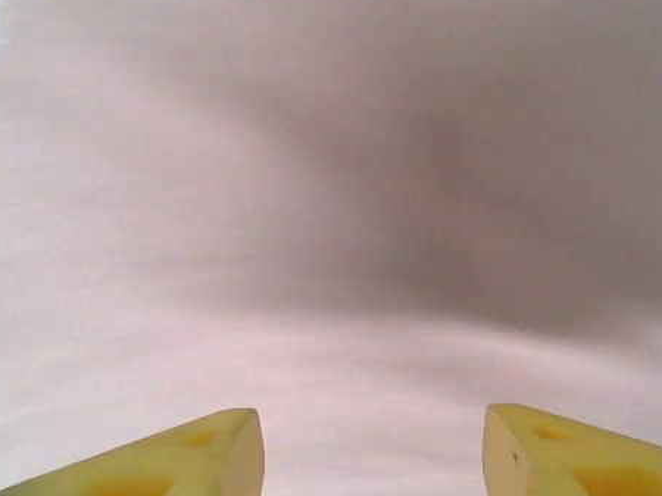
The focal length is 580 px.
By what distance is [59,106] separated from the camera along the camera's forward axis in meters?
0.154

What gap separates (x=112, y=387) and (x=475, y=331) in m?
0.097

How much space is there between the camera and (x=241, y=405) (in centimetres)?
15.5

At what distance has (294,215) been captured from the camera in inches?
5.91

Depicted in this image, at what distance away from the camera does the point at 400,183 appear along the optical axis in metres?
0.147

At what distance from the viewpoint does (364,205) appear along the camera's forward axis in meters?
0.148

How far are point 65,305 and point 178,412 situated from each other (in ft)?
0.136

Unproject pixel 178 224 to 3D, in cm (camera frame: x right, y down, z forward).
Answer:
(-4.0, -0.6, 15.3)

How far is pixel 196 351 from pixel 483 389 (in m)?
0.076

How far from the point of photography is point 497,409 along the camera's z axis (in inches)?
3.45

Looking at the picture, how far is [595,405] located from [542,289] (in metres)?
0.033

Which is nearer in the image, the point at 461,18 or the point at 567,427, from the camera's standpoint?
the point at 567,427

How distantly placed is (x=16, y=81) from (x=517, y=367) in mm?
152

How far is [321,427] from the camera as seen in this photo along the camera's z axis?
6.05 inches

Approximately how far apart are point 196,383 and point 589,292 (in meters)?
0.105

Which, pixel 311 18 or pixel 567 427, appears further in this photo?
pixel 311 18

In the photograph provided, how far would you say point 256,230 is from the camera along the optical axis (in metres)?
0.151

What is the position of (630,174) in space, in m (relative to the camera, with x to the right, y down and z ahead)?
(0.076, -0.019, 0.141)

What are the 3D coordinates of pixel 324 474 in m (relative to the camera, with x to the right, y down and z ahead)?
(-0.001, 0.059, 0.154)

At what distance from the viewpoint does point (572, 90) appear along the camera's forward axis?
0.141 m
